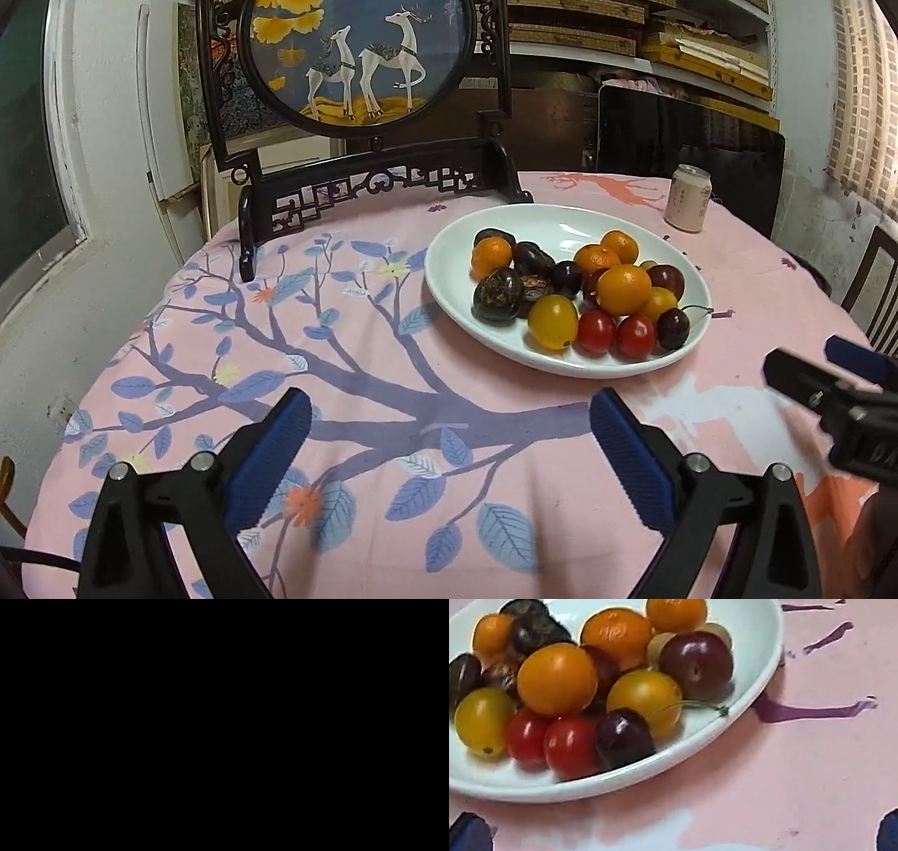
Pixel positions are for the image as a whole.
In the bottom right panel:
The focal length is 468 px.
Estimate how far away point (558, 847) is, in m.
0.205
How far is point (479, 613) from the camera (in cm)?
34.9
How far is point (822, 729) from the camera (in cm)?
23.9
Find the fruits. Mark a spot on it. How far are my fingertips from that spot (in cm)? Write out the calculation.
Where the fingertips would meet: at (692, 812), depth ~ 12.9 cm
Fruits: at (581, 674), depth ~ 21.7 cm
Ahead = object depth - fingertip depth = 21.7 - 12.9 = 8.8 cm
Right of the fingertips ~ -5.1 cm
Down from the fingertips ~ -4.1 cm
Straight-line distance = sqrt(ahead**2 + right**2 + down**2) = sqrt(8.8**2 + (-5.1)**2 + (-4.1)**2) = 11.0 cm
